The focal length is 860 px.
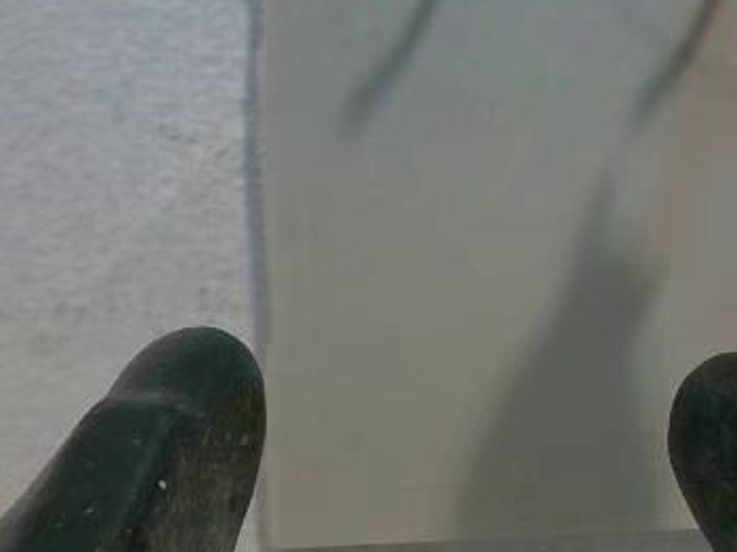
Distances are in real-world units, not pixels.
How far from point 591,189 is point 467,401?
2.45 inches

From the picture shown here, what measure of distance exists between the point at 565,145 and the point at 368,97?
1.88 inches

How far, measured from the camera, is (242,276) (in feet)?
0.69

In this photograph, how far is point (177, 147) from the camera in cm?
20.1

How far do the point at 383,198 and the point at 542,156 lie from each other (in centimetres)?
3.9

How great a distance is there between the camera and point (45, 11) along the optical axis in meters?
0.19

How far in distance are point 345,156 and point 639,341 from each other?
0.09 m

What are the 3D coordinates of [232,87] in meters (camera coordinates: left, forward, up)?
(0.030, 0.198, 0.042)

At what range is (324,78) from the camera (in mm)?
197

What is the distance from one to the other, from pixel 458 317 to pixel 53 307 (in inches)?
3.84

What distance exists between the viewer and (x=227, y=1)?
193mm

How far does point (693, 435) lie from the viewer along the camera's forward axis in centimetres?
9.8

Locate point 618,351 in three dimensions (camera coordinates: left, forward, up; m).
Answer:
(-0.065, 0.221, -0.020)

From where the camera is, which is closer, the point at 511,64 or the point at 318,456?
the point at 511,64

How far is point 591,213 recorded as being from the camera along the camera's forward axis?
209 millimetres

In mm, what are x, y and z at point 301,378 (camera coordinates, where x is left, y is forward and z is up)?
(17, 218, -26)

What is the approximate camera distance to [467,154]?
0.20 m

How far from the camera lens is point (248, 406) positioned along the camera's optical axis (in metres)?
0.10

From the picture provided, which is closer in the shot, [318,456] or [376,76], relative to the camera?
[376,76]

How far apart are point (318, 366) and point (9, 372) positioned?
0.07 m
